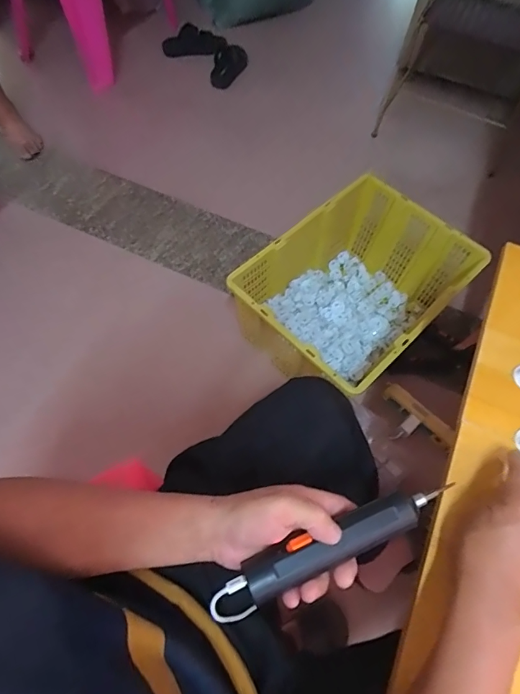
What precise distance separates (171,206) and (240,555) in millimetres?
1166

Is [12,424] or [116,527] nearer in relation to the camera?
[116,527]

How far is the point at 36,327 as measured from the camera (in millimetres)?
1158

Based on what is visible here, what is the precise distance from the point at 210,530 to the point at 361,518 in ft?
0.433

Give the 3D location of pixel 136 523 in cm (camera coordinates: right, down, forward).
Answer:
(-10.6, 15.1, 37.0)

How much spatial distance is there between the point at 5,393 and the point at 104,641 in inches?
37.42

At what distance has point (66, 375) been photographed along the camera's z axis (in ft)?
3.739

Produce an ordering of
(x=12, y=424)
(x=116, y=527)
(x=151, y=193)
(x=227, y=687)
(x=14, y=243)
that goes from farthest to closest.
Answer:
(x=151, y=193)
(x=14, y=243)
(x=12, y=424)
(x=227, y=687)
(x=116, y=527)

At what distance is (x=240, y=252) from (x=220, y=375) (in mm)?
358

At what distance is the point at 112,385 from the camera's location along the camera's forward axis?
1.155 m

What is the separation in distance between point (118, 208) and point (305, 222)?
0.672 m

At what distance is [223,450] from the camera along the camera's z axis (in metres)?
0.543

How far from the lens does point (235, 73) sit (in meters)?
1.601

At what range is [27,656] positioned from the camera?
0.843 feet

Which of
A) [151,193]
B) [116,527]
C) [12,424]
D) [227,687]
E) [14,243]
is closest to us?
[116,527]

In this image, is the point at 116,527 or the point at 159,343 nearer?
the point at 116,527

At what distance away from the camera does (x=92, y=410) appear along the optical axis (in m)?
1.137

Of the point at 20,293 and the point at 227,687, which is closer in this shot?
the point at 227,687

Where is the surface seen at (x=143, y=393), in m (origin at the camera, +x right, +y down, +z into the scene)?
(-0.318, 0.127, 1.163)

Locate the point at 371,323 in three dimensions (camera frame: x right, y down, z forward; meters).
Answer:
(0.272, -0.058, 1.044)

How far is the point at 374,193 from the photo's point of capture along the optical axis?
3.406 feet

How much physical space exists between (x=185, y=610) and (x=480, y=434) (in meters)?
0.363

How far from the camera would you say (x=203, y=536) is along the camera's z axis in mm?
370
